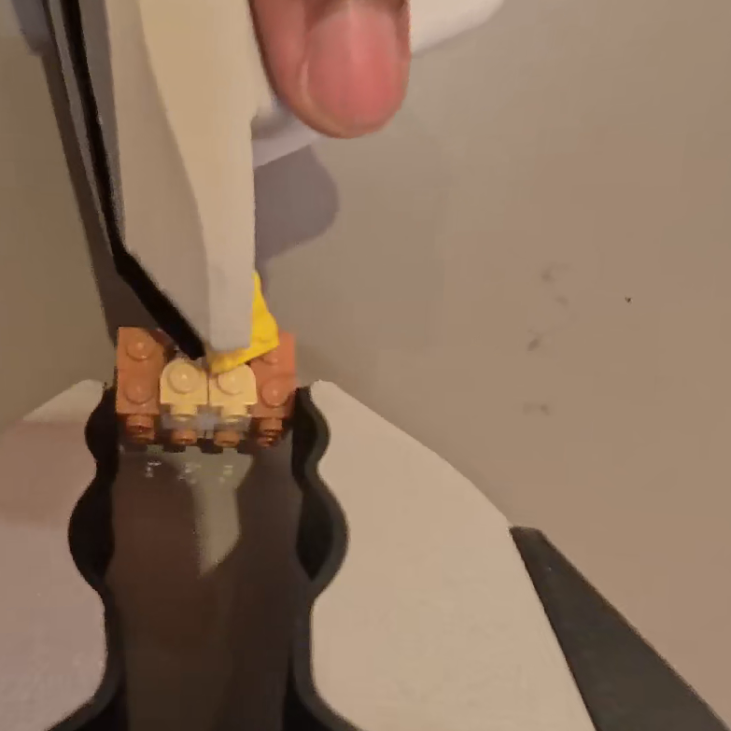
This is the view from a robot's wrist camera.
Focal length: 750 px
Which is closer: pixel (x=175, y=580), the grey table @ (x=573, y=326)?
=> Pixel (x=175, y=580)
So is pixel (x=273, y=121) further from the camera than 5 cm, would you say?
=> Yes
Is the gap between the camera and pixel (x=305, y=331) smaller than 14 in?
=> Yes
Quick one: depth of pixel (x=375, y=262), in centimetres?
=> 18.7 cm
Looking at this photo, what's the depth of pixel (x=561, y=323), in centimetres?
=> 19.3 cm
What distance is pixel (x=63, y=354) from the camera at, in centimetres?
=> 15.7 cm
